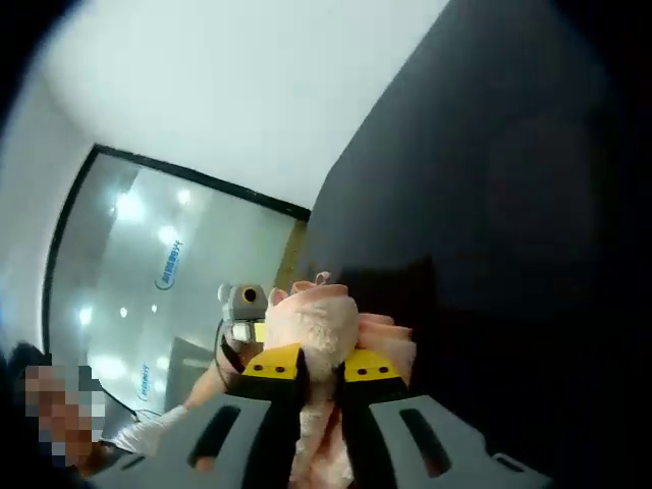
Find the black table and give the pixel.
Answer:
(509, 204)

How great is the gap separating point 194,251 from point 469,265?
3.307 feet

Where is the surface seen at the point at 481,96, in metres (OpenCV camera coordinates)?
(0.096, -0.091, 0.081)

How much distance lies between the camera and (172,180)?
85.6cm

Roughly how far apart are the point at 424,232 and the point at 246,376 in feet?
0.396

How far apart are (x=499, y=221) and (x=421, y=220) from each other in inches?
2.41

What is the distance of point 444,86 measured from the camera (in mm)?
124

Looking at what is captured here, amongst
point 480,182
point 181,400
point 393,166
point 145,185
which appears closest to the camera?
point 480,182

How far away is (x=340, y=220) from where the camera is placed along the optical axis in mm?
324

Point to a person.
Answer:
(61, 417)

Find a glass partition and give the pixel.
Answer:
[153, 265]

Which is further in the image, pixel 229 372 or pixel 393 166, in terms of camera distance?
pixel 229 372

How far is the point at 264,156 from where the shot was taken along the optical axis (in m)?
0.669

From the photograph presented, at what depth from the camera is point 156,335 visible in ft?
2.315

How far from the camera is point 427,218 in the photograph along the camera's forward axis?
0.121 meters

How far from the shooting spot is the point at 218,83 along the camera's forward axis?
377 millimetres

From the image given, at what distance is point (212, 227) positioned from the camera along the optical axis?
89.4 cm

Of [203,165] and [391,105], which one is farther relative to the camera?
[203,165]

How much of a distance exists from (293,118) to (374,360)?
0.553m

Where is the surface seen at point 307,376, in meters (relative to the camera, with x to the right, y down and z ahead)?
(-0.009, 0.063, 0.089)
